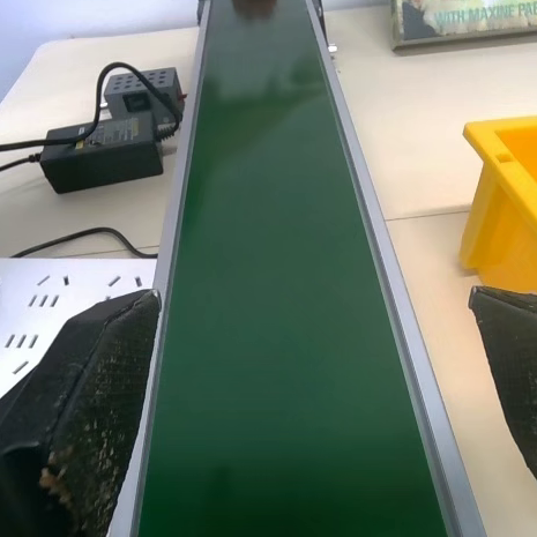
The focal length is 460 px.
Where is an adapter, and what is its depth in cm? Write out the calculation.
Position in the image: (121, 153)
Edges: (41, 165), (157, 142)
Apparent span = sqrt((157 - 41)^2 + (165 - 142)^2) = 118 px
True span: about 8.7 cm
Depth = focal length * true span / apparent span = 460 * 8.7 / 118 = 33.9 cm
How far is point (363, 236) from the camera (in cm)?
18.7
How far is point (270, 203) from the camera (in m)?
0.207
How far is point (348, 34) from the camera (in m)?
0.517
